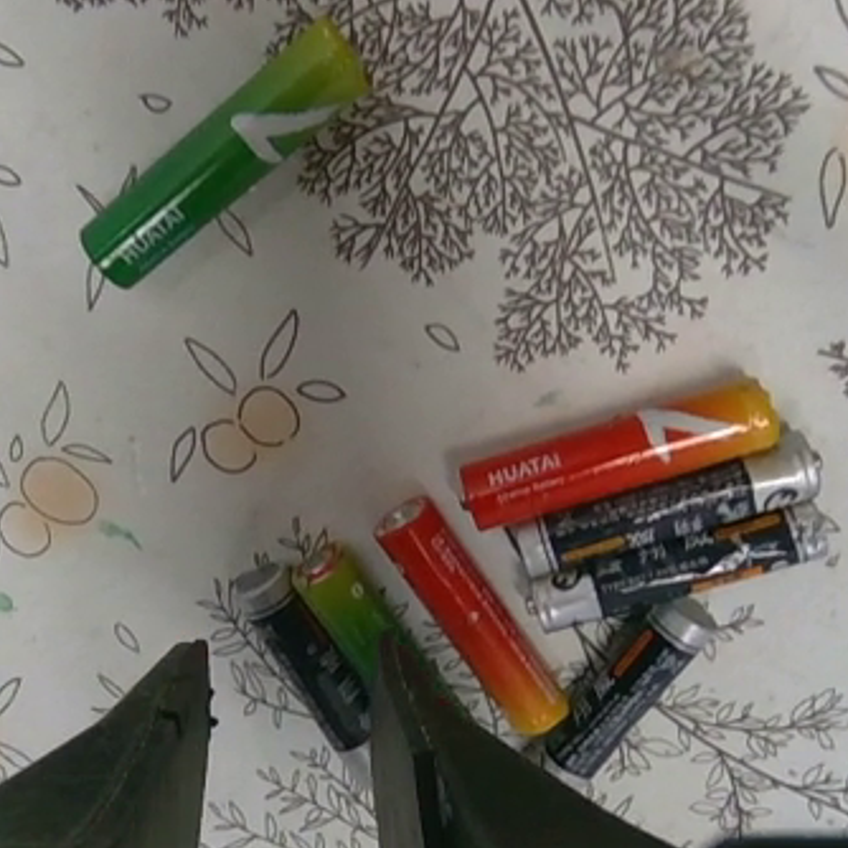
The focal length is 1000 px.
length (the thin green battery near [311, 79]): 4.2 cm
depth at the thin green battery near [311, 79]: 12.1 cm
